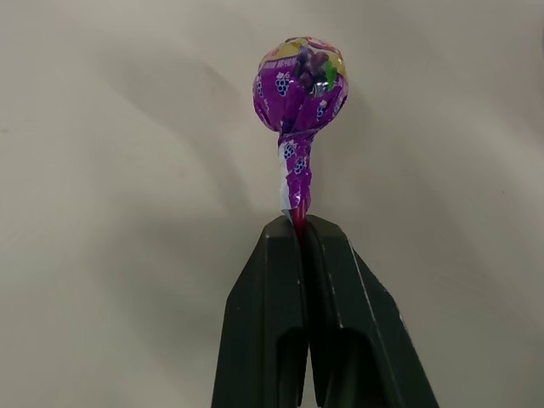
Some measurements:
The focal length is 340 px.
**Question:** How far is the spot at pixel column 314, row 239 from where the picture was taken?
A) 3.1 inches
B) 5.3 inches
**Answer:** A

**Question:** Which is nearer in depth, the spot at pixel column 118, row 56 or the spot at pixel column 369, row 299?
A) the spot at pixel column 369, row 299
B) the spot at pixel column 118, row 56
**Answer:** A

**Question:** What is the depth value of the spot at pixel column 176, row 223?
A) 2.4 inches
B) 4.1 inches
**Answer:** B

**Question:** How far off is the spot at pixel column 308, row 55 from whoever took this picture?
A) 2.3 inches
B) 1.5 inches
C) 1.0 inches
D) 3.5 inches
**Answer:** D

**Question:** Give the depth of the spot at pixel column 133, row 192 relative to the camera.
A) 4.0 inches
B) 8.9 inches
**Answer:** A

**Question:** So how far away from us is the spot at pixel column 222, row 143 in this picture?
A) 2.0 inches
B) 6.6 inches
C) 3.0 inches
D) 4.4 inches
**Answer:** D

